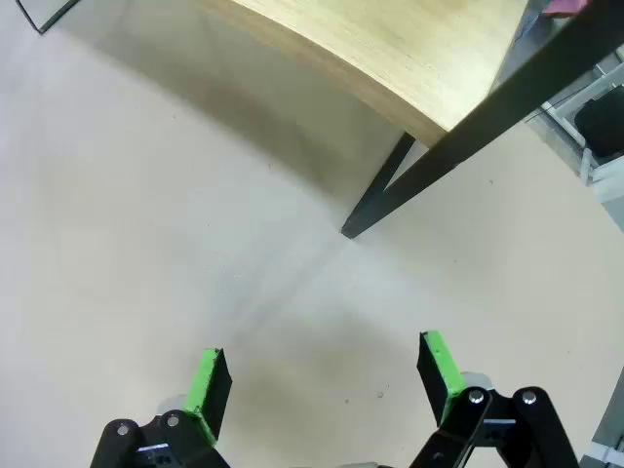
Q1. distance camera the surface at (226, 70)
I need it in centimeters. No need to be exact.
A1. 28

Q2. how far away is the surface at (397, 342) from the camera in this shot
I need it in centimeters. No need to be exact.
A2. 26

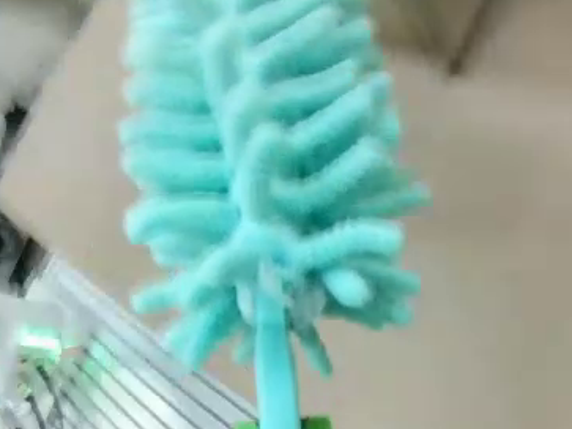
Q3. distance camera the surface at (130, 415)
I need it in centimeters. No need to be exact.
A3. 75

Q4. how far away is the surface at (402, 393) from the camera in this shot
I need it in centimeters. No need to be exact.
A4. 51

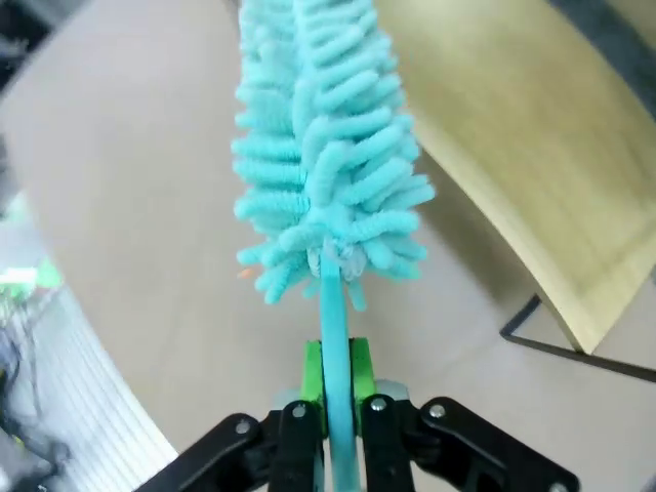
Q5. distance camera the surface at (133, 360)
I need it in centimeters. No need to be exact.
A5. 46

Q6. how far away is the surface at (276, 426) from the camera in this shot
I need it in centimeters. No need to be exact.
A6. 10

